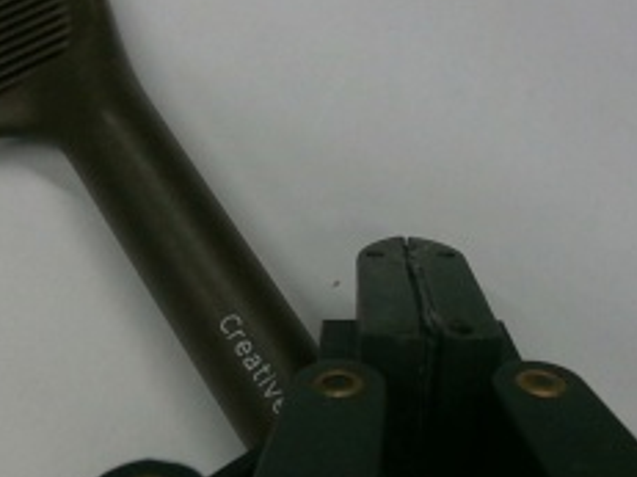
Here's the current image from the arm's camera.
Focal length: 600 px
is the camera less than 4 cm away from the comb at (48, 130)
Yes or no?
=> no
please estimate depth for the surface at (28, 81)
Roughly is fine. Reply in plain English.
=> From the look of it, the surface at (28, 81) is 10 cm from the camera.
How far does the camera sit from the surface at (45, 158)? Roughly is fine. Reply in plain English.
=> The range from the camera to the surface at (45, 158) is 12 cm.
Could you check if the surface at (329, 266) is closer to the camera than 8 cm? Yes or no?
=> no
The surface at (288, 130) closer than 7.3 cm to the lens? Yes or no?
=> no
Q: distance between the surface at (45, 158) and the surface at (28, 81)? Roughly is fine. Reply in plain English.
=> Between the surface at (45, 158) and the surface at (28, 81), the distance is 3 cm.
